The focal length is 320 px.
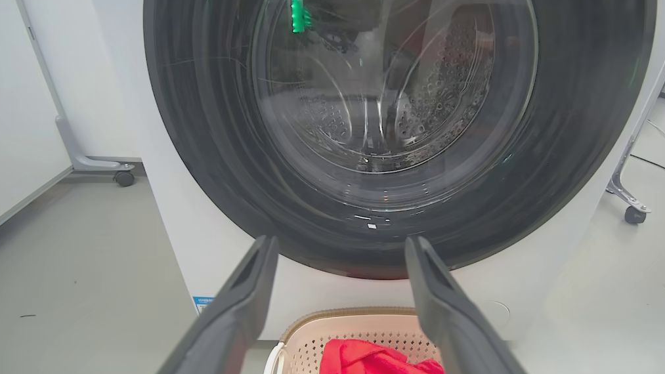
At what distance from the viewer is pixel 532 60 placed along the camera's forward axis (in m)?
0.34

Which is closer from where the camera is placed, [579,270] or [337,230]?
[337,230]

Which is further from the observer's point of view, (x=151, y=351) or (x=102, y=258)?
(x=102, y=258)

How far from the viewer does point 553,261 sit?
1.485ft

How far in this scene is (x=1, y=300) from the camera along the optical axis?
0.68m

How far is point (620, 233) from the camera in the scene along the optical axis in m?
0.90

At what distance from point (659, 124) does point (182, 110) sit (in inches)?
108.54

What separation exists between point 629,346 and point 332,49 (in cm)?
78.1

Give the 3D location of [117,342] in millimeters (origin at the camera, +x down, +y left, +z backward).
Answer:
(294, 405, -589)

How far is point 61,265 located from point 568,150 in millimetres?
1052

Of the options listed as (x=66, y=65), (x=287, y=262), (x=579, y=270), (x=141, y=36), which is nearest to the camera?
(x=141, y=36)

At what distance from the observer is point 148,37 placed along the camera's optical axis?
12.48 inches

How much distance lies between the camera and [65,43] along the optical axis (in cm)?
98.7

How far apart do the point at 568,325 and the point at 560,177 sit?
18.34 inches

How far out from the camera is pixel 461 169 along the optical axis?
409mm

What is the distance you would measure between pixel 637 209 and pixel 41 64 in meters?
1.89

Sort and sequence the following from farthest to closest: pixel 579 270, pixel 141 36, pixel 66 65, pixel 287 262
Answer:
pixel 66 65 → pixel 579 270 → pixel 287 262 → pixel 141 36

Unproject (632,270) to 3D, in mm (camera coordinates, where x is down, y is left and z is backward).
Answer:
(215, -782, -756)

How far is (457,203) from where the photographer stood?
390 mm

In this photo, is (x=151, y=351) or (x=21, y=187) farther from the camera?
(x=21, y=187)

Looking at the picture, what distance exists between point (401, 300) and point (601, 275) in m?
0.62

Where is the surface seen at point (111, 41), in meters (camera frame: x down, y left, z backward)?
(-0.148, 0.225, -0.344)

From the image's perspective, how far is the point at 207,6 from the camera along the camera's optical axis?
315mm
